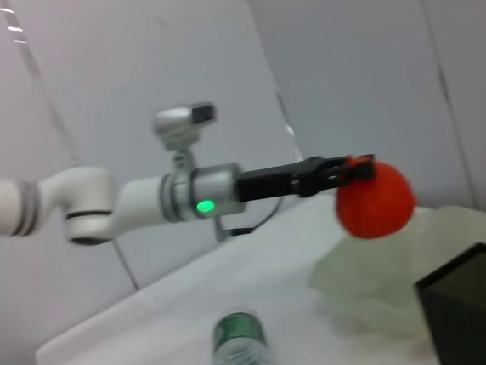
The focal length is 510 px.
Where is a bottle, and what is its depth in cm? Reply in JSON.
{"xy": [243, 361], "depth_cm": 51.1}
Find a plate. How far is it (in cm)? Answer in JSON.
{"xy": [399, 267], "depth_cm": 63.5}
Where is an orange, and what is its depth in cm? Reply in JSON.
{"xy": [375, 202], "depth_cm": 50.3}
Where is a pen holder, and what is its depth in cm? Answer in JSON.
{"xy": [484, 310], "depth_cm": 33.4}
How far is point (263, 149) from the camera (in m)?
1.048
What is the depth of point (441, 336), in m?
0.387
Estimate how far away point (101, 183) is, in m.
0.586
